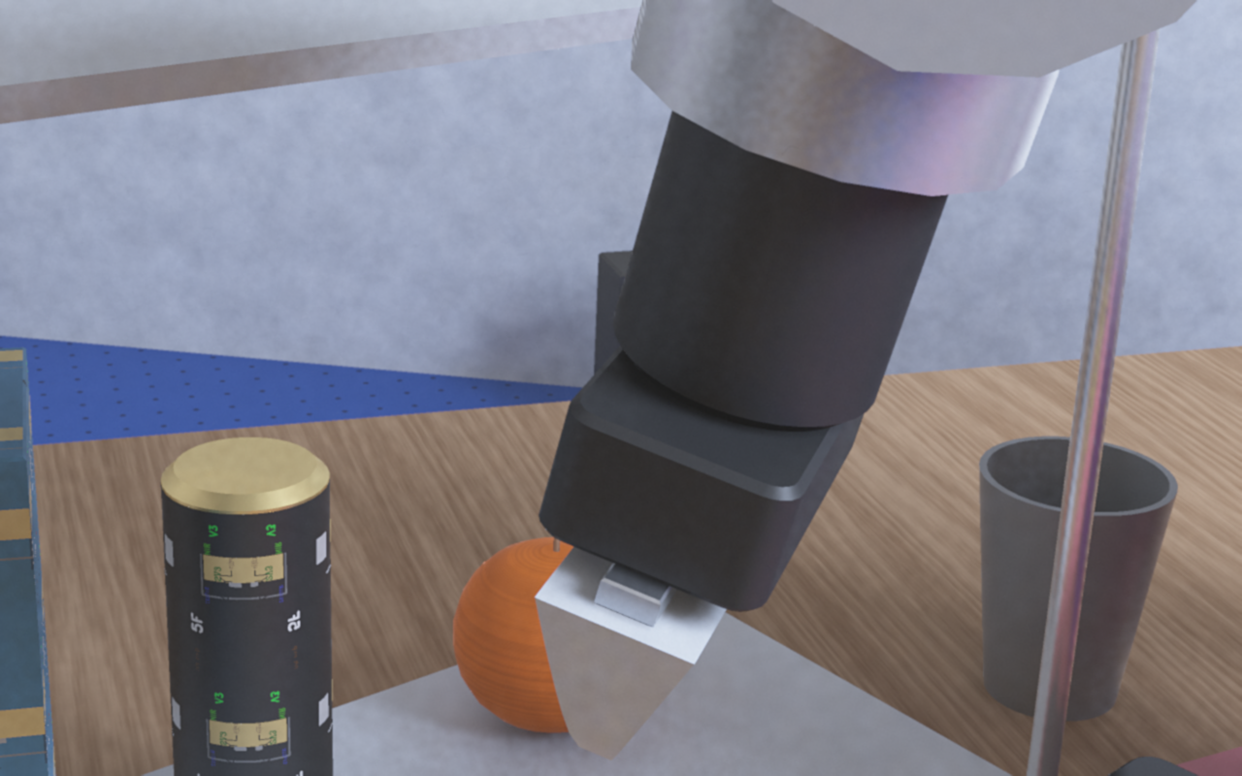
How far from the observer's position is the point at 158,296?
3.22 metres

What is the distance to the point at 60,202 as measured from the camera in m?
3.19

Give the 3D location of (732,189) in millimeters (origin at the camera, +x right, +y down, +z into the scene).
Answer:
(20, -35, 367)

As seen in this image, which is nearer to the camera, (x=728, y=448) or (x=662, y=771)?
(x=728, y=448)

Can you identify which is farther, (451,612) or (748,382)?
(451,612)

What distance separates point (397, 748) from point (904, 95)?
1.550ft

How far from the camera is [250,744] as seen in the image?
67.0 centimetres

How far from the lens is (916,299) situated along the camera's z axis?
305.4 centimetres

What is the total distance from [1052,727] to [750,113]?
44.0 cm

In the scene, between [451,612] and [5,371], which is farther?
[451,612]

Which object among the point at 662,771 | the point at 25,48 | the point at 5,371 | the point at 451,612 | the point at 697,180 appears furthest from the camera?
the point at 451,612

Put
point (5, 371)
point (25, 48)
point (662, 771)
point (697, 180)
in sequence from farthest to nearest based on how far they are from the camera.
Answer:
point (662, 771) > point (5, 371) > point (25, 48) > point (697, 180)

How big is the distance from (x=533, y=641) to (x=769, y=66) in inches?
16.64

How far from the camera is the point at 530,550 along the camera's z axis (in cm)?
76.3

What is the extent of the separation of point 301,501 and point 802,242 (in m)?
0.32

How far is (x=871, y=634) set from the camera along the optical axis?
87.6 cm

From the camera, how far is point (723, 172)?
0.37m

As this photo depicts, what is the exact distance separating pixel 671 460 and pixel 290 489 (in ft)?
0.98

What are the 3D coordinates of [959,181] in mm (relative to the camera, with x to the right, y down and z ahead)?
(58, -35, 357)

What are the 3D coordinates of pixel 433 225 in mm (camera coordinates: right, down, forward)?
(-281, -244, 3117)

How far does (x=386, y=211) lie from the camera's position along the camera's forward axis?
10.236ft

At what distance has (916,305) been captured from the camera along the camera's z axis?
3.06 meters

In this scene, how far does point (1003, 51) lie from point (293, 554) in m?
0.39
